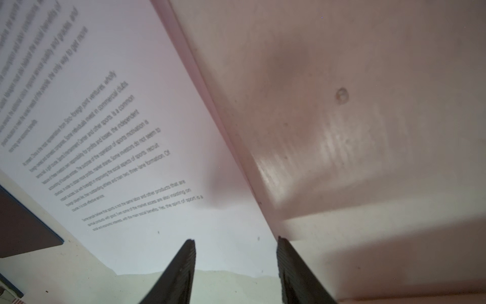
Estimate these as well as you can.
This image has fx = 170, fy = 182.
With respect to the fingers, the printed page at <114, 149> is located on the left.
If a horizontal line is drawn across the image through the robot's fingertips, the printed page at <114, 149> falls above it.
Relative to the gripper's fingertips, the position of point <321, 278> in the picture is lower.
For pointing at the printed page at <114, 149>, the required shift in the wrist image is up.
